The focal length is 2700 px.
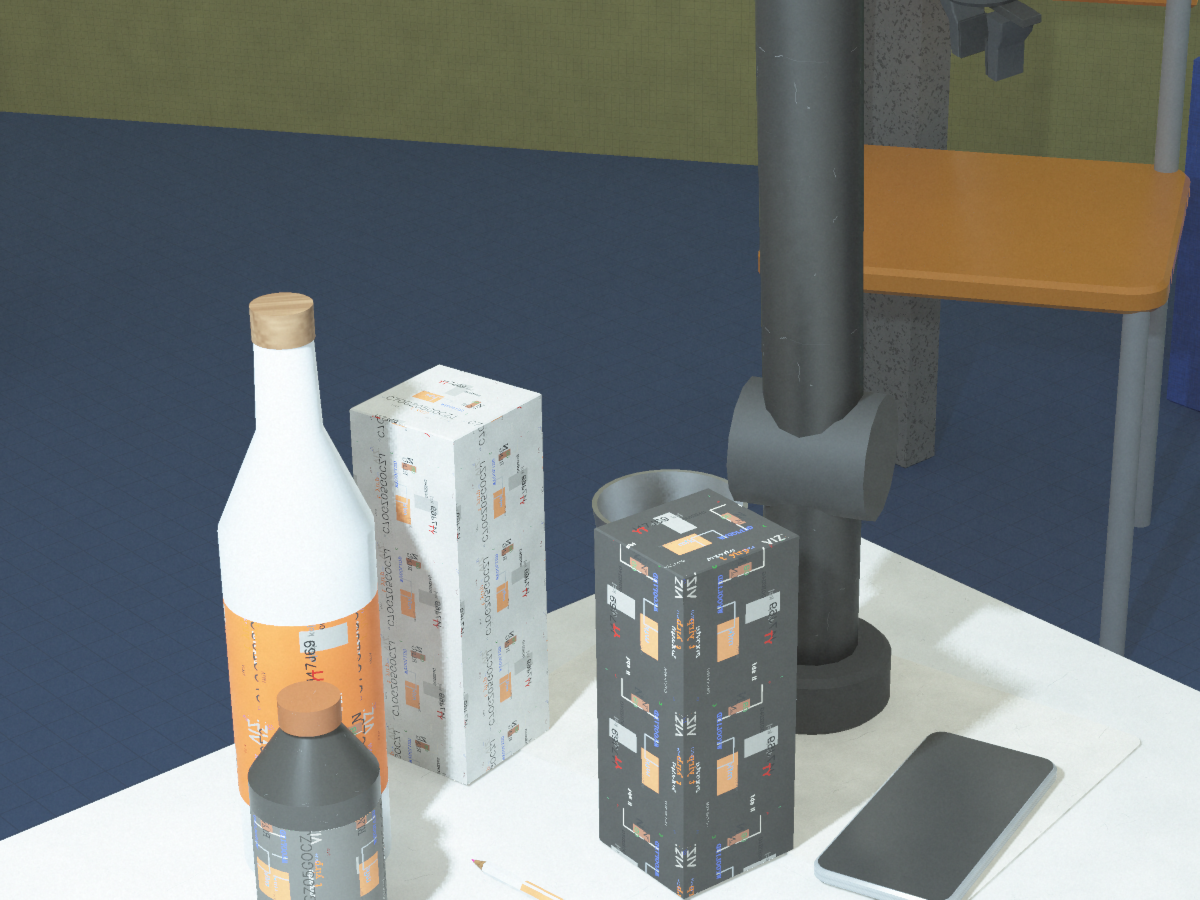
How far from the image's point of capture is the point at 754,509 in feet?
11.141

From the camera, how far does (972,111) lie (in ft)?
14.698

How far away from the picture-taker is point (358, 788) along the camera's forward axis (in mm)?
1264

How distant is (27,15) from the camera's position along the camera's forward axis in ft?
15.960

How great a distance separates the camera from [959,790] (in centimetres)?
141.6

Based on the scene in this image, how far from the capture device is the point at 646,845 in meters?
1.356

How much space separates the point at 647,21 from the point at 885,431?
319.7 centimetres

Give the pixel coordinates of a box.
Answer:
(457, 566)

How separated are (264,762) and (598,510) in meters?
0.346

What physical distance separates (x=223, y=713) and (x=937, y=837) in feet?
5.520

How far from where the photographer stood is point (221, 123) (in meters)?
4.852

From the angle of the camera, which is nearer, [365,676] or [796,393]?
[365,676]

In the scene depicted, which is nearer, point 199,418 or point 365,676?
point 365,676

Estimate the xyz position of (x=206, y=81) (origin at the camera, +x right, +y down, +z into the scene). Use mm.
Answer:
(-703, -659, 4825)

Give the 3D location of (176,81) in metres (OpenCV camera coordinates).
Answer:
(-0.759, -0.661, 4.841)

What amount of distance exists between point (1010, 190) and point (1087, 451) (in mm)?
562

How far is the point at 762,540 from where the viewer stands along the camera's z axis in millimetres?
1301
